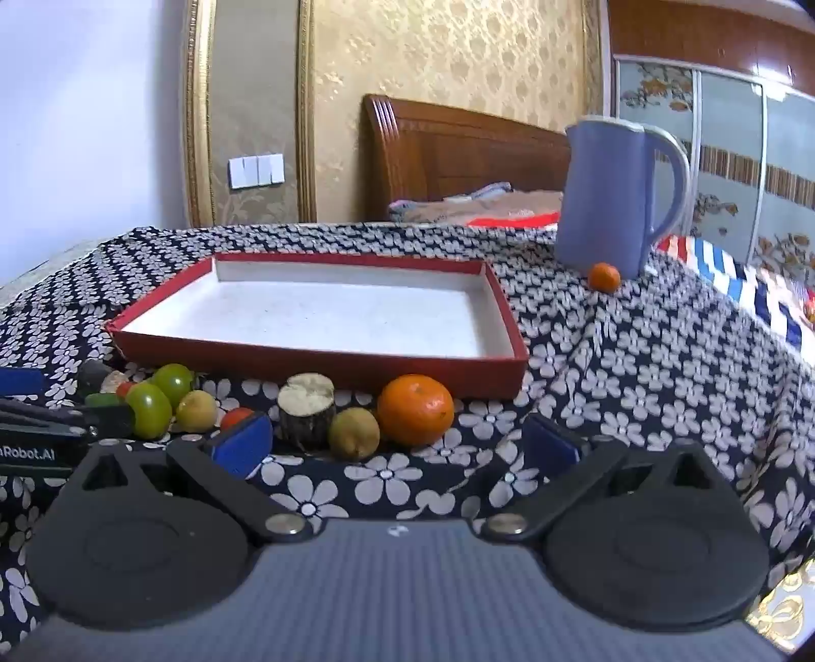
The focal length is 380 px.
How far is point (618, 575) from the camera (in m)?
0.038
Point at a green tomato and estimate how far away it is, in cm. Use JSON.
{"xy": [151, 408], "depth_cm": 19.1}
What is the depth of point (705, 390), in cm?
24.3
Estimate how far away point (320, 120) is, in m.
1.134
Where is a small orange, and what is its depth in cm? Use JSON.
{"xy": [414, 408], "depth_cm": 20.3}
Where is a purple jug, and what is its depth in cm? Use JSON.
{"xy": [606, 212], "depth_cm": 46.3}
